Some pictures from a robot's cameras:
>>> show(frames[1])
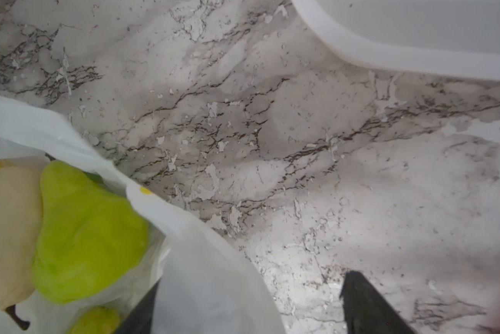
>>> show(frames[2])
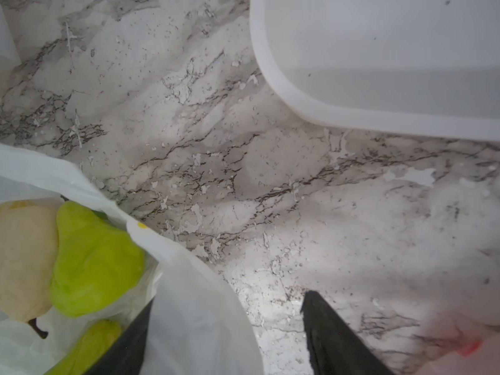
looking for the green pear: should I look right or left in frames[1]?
left
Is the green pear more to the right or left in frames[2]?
left
